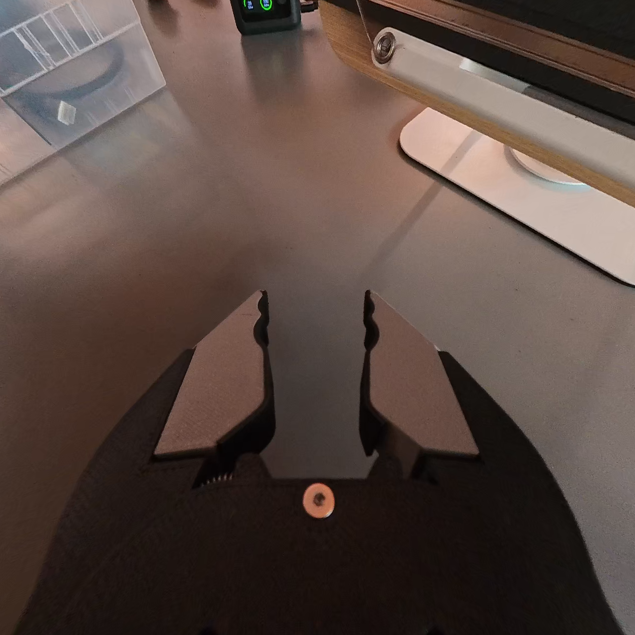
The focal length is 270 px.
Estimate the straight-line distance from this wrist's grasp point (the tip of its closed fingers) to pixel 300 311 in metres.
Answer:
0.038

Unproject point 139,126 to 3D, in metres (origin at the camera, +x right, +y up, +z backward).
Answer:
(-0.183, 0.195, -0.273)

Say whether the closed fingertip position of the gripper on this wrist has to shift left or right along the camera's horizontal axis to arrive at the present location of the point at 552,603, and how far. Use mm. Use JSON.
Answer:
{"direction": "right", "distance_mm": 35}

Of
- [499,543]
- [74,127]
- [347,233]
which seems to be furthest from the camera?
[74,127]

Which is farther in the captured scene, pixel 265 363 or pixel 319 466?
pixel 319 466

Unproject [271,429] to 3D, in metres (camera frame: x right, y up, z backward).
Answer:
(-0.013, -0.032, -0.076)

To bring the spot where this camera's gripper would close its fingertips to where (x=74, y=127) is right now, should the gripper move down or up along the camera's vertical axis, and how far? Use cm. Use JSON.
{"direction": "up", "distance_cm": 17.4}

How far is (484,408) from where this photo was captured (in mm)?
72

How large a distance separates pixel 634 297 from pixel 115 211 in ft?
1.303

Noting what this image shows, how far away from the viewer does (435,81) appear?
0.126 m

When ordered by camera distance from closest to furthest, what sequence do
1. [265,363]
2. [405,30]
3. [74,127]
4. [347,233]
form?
[265,363]
[405,30]
[347,233]
[74,127]

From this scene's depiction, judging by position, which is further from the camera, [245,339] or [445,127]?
[445,127]

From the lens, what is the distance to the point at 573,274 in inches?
7.19

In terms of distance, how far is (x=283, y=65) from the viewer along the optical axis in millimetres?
291

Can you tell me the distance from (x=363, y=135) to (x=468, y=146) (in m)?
0.090

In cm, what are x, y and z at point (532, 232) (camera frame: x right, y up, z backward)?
(15.9, 6.3, -19.7)

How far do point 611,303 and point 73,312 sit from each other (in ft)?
1.234

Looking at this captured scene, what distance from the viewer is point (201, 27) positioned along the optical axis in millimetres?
332

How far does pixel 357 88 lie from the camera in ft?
0.882

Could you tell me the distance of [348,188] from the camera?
8.83 inches

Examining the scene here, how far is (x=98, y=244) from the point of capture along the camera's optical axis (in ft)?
0.729

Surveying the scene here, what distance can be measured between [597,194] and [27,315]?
1.443 ft

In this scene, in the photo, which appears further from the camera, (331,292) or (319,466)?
(331,292)

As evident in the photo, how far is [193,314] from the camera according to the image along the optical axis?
0.634 ft

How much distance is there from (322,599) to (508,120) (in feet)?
0.557

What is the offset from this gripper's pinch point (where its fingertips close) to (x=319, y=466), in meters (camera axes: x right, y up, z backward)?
(0.001, -0.100, 0.000)

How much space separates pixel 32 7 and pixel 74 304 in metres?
0.223
